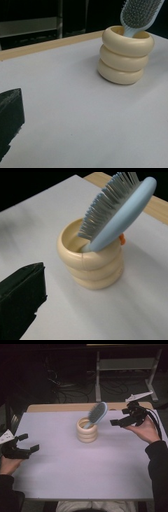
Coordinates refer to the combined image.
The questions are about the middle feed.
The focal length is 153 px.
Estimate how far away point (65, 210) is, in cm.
44.6
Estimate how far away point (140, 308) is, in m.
0.249
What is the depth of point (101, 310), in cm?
25.6
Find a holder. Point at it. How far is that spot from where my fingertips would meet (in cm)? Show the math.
Where the fingertips would meet: at (116, 264), depth ≈ 11.2 cm
Holder: at (91, 264), depth ≈ 21.2 cm
Ahead = object depth − fingertip depth = 21.2 − 11.2 = 10.0 cm
Right of the fingertips ≈ -2.7 cm
Down from the fingertips ≈ 0.5 cm
Straight-line distance = √(ahead² + right² + down²) = √(10.0² + (-2.7)² + 0.5²) = 10.4 cm
